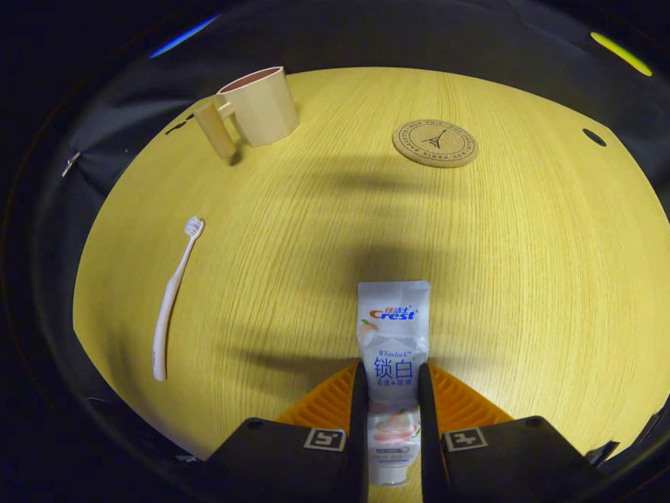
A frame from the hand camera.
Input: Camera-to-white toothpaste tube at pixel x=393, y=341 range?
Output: 128 millimetres
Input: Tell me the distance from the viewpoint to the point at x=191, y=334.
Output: 179 millimetres
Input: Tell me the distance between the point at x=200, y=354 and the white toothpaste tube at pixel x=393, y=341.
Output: 167 millimetres
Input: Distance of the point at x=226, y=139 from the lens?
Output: 218 millimetres
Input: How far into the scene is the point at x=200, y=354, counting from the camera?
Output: 169 millimetres
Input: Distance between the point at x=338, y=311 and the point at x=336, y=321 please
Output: 9 millimetres
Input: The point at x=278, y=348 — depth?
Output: 160 millimetres
